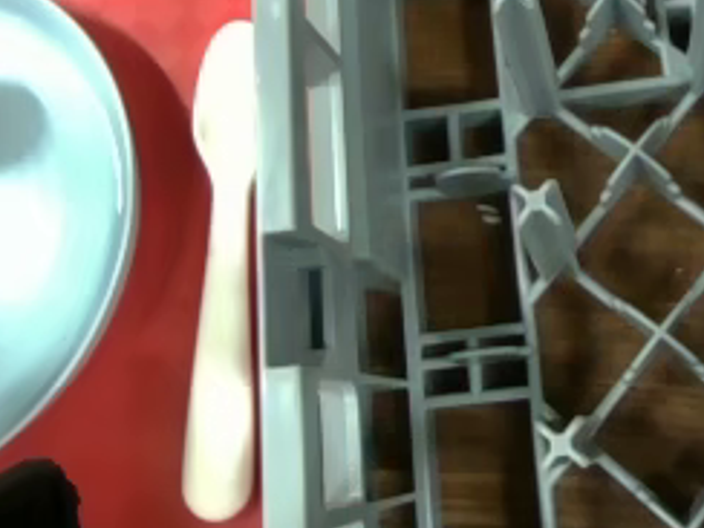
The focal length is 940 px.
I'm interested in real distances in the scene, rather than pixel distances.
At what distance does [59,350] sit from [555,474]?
0.17m

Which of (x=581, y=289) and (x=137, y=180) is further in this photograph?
(x=137, y=180)

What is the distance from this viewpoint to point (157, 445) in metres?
0.32

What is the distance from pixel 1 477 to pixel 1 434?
0.24 meters

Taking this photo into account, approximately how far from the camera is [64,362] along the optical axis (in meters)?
0.32

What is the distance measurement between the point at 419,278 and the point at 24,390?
134 millimetres

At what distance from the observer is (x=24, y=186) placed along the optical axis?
346 mm

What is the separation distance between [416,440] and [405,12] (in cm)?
14.3

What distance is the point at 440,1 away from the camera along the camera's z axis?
0.32 metres

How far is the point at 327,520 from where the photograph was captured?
0.21 meters

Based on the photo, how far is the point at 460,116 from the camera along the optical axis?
0.963 ft

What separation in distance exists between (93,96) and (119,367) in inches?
3.63

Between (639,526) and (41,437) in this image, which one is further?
(41,437)

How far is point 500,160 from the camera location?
285mm

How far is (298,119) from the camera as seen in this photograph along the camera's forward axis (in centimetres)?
22.0

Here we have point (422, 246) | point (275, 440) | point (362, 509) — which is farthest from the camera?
point (422, 246)

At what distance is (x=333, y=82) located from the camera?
0.25 m

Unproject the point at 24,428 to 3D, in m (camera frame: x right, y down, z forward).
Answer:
(-0.103, 0.052, 0.332)

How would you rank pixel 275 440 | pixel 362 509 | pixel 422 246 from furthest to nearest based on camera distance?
pixel 422 246
pixel 362 509
pixel 275 440

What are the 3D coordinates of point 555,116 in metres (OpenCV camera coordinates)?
(0.064, -0.046, 0.285)

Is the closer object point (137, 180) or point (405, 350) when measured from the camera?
point (405, 350)

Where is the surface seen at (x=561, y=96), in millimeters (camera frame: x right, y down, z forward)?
(66, -52, 284)

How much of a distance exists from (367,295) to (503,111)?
73 mm
